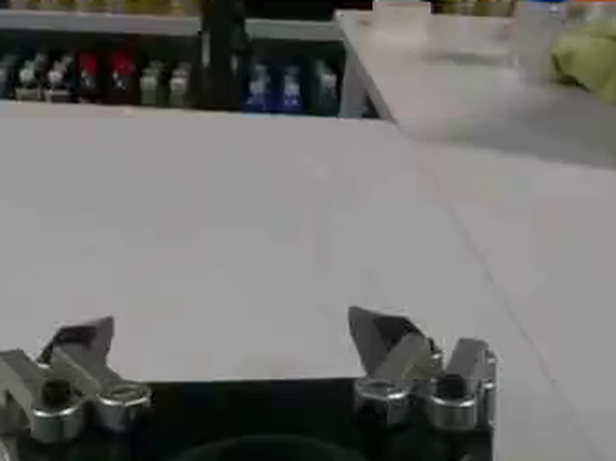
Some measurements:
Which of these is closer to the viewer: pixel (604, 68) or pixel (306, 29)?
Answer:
pixel (604, 68)
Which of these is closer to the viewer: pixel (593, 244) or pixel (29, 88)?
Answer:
pixel (593, 244)
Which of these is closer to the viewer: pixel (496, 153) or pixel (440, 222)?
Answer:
pixel (440, 222)
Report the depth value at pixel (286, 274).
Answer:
roughly 395mm
